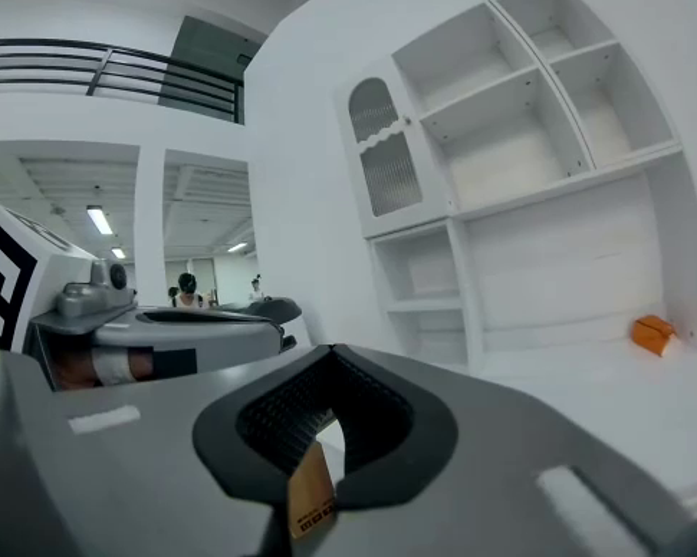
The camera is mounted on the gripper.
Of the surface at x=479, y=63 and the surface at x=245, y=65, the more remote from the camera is the surface at x=245, y=65.
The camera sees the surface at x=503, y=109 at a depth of 488 mm.
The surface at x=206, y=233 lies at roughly 4127 mm from the camera.
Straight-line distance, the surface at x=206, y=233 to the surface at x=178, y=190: 2385 mm.
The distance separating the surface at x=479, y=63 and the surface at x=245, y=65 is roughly 4805 mm.
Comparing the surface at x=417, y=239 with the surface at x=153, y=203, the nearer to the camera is the surface at x=417, y=239.
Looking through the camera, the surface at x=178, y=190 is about 2008 mm away.
